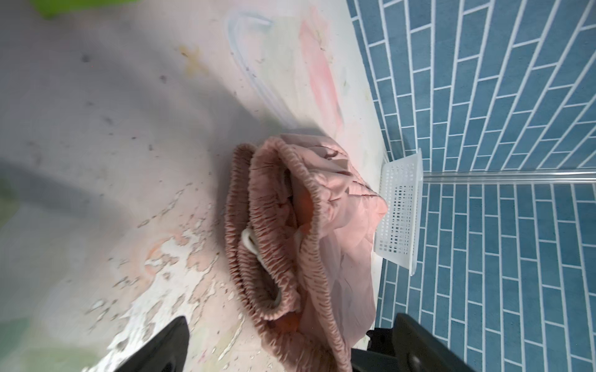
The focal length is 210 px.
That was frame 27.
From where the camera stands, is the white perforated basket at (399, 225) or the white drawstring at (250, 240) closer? the white drawstring
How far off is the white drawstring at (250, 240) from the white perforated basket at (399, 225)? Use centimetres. 56.1 cm
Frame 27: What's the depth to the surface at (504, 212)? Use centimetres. 71.5 cm
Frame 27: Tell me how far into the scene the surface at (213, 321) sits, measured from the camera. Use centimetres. 17.8 cm
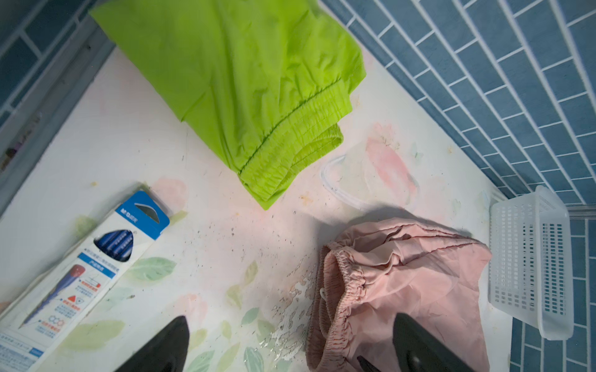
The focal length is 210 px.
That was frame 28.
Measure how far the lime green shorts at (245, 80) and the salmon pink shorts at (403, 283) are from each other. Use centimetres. 35.2 cm
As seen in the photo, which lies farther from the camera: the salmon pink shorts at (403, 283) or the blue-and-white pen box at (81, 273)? the salmon pink shorts
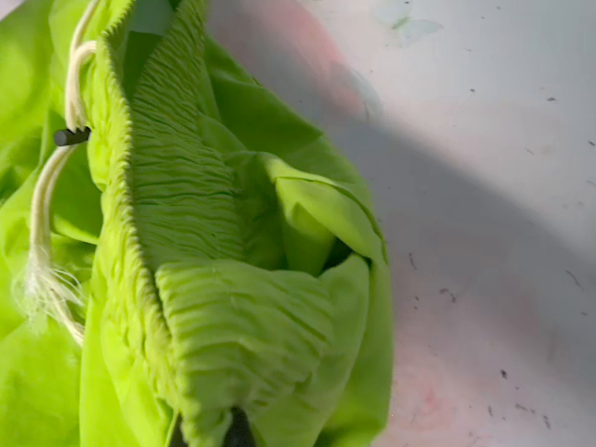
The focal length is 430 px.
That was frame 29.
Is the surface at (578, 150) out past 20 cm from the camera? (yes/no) yes
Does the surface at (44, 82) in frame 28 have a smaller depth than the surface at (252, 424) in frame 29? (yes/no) no
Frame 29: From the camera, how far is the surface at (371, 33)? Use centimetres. 33.0 cm
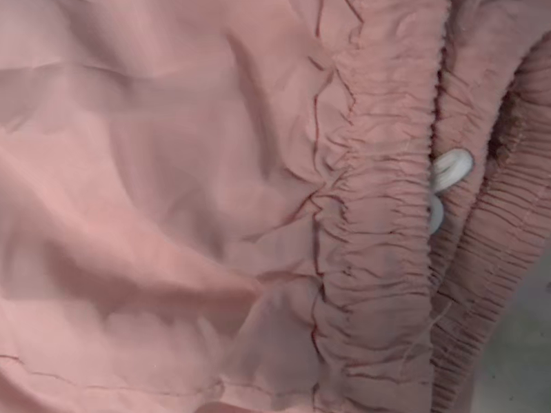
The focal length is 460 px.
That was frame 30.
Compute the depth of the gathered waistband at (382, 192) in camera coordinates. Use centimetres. 17.0 cm
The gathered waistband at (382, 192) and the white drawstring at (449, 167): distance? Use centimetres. 2.4 cm
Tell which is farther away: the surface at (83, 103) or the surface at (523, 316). the surface at (523, 316)
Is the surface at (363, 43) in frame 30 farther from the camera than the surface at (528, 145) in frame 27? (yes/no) no
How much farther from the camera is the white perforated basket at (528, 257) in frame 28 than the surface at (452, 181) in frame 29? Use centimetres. 21.7 cm
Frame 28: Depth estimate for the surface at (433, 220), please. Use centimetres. 50.3 cm
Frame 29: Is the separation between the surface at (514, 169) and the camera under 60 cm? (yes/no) yes
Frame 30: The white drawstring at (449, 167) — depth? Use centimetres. 17.2 cm
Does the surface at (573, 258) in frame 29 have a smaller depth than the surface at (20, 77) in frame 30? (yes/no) no
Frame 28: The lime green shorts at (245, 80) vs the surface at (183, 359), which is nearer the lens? the surface at (183, 359)
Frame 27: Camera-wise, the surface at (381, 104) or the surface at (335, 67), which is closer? the surface at (335, 67)
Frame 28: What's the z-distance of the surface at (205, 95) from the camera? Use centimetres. 24.3 cm
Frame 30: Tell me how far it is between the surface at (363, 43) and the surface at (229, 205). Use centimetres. 7.1 cm
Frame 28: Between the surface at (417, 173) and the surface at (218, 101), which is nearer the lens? the surface at (218, 101)
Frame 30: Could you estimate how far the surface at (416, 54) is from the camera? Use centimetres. 16.6 cm
